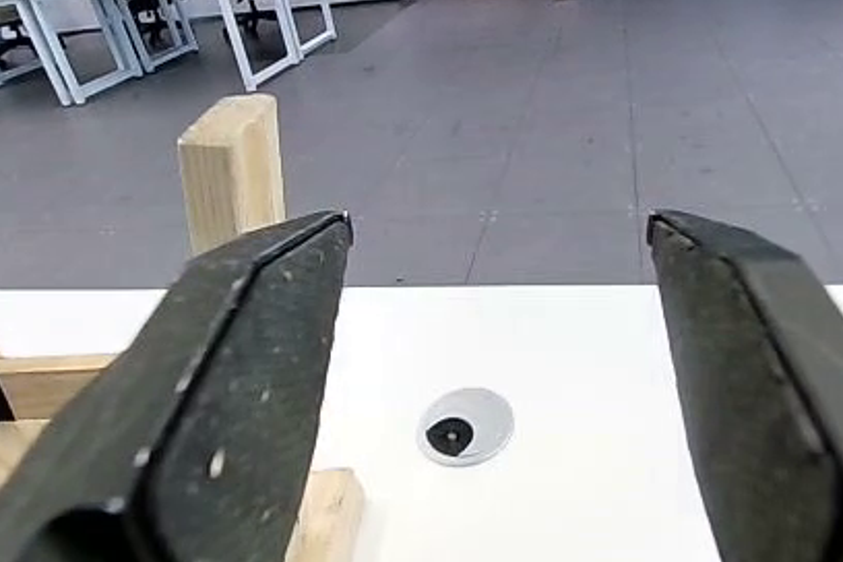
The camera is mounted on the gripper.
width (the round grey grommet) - 59 mm.
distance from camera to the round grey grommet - 380 mm.
